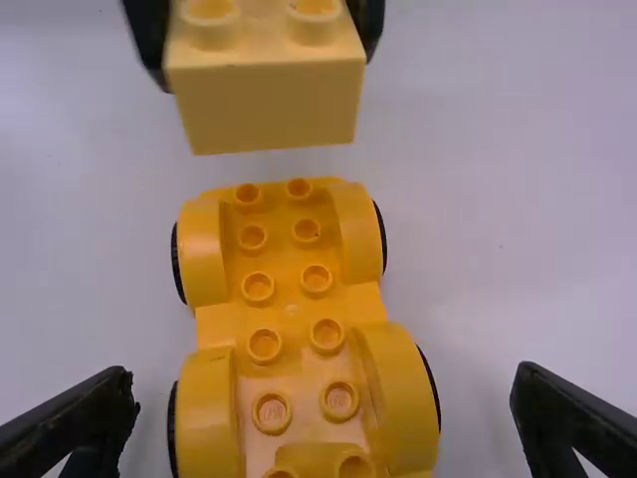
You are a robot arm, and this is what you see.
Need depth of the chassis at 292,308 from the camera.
10.4 centimeters
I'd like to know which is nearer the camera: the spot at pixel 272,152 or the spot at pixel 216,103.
the spot at pixel 216,103
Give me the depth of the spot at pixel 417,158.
16.6 centimeters
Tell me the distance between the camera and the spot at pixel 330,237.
11.5 centimeters
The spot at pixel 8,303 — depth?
12.5 centimeters
